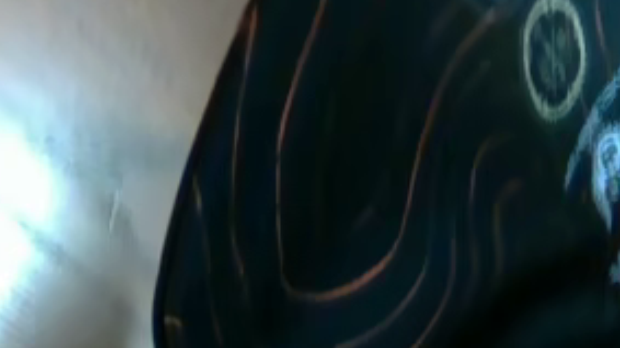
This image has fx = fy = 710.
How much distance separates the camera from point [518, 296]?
Roughly 312 mm.

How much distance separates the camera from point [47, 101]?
Roughly 265 mm.

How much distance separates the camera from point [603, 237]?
Roughly 318 mm.

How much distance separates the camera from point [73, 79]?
Roughly 265 mm.

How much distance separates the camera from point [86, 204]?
Roughly 277 mm.

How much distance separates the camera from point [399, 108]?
Roughly 287 mm.

